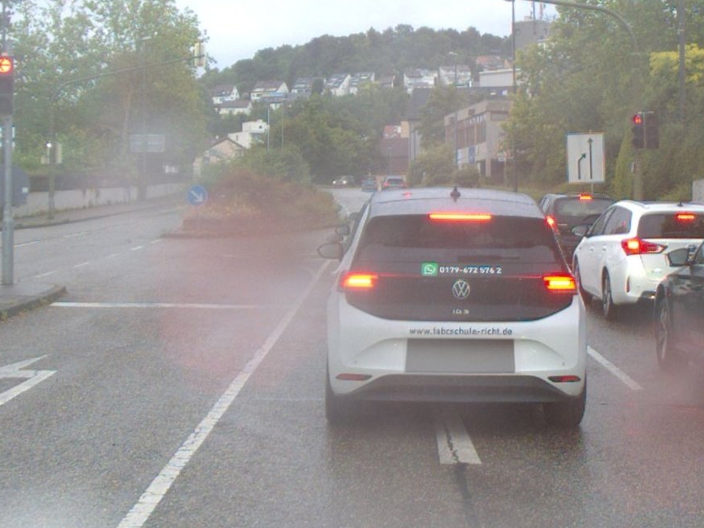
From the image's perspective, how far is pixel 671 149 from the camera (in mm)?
34195

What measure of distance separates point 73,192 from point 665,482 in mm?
59974

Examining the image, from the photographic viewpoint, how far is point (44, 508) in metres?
6.54

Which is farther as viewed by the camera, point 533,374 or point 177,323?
point 177,323

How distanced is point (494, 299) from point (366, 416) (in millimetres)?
1080

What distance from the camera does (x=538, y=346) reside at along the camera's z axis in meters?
8.30

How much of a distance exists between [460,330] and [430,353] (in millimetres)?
239

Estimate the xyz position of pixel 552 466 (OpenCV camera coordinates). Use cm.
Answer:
(122, 118, 799)

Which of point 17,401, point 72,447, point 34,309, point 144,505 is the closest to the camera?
point 144,505

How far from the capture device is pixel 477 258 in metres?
8.33

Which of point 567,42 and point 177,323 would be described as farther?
point 567,42

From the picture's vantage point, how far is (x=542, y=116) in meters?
59.9

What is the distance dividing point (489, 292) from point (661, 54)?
45.8 meters

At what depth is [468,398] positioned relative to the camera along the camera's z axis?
8324 millimetres

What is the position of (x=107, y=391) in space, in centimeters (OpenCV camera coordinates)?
(-190, 94, 1042)

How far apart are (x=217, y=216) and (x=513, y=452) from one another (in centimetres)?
3084

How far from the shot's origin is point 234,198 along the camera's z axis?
39914 mm

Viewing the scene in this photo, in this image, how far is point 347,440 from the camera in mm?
8361

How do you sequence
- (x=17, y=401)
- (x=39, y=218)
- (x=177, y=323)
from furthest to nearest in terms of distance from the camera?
(x=39, y=218), (x=177, y=323), (x=17, y=401)

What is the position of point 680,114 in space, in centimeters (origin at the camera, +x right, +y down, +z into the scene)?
(877, -379, 3448)

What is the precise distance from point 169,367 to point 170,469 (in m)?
4.52

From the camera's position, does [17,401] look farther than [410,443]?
Yes

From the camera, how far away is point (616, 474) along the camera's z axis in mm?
8112
